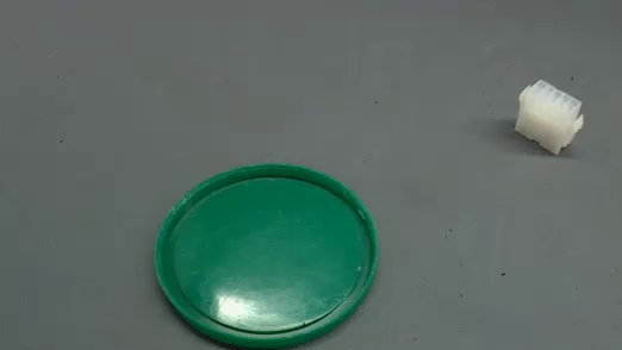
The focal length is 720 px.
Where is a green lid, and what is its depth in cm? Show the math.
Pixel: (267, 255)
Endpoints: (154, 257), (378, 257)
Size in pixels = 378 − 154 = 224 px
Physical size ≈ 8.7 cm
Distance = focal length × physical size / size in pixels = 720 × 8.7 / 224 = 28.0 cm
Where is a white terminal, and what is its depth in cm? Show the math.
Pixel: (551, 114)
Endpoints: (518, 99), (576, 133)
Size in pixels = √((576 − 518)² + (133 − 99)²) = 67 px
Physical size ≈ 3.1 cm
Distance = focal length × physical size / size in pixels = 720 × 3.1 / 67 = 33.3 cm
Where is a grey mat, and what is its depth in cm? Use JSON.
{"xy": [573, 338], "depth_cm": 27.7}
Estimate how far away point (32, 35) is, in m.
0.373
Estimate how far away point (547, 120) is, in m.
0.327
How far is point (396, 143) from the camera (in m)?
0.335
